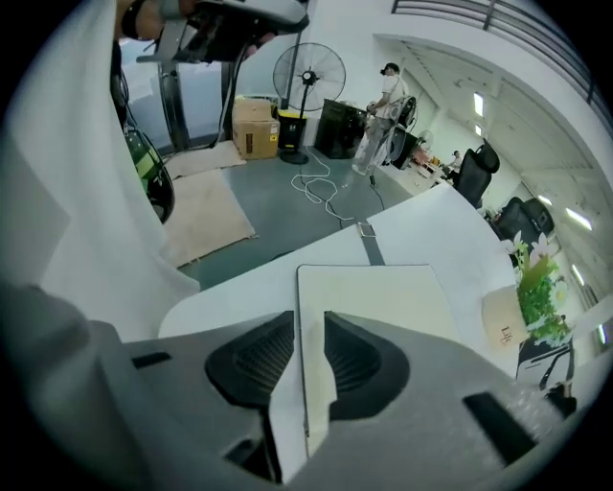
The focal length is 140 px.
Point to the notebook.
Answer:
[374,297]

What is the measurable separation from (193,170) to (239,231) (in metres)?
1.13

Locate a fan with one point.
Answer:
[308, 71]

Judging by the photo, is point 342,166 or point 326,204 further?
point 342,166

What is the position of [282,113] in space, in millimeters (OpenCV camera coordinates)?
(-357, -1799, 1647)

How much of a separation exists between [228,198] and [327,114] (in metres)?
2.00

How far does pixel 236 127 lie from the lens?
4.603ft

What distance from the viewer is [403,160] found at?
3437mm

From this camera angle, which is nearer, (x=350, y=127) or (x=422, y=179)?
(x=350, y=127)

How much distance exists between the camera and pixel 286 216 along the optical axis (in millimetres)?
1266

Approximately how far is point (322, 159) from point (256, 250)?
1.85 m

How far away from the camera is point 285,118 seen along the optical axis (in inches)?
65.52

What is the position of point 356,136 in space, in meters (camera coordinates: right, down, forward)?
(0.838, -1.744, 2.057)

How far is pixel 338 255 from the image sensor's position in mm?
182

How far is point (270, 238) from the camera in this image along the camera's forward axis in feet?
3.61

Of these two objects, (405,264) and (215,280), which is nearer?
(405,264)

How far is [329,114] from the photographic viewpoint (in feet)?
5.93

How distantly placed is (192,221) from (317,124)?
2.38 meters

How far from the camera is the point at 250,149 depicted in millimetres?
1551
